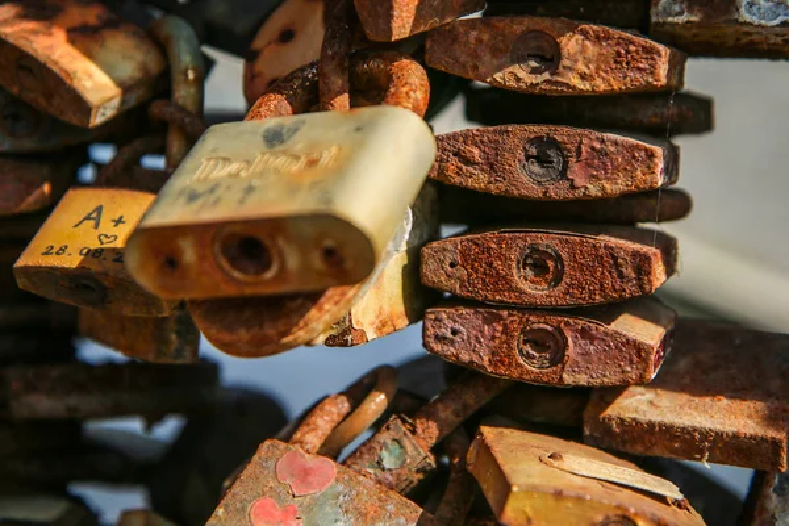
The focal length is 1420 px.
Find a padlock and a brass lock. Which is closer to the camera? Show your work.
Padlock: pixel (554, 57), depth: about 28.4 cm
Brass lock: pixel (283, 204), depth: about 22.6 cm
Depths: 22.6 < 28.4
Answer: brass lock
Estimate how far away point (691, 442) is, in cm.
29.3
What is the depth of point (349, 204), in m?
0.224
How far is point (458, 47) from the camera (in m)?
0.287
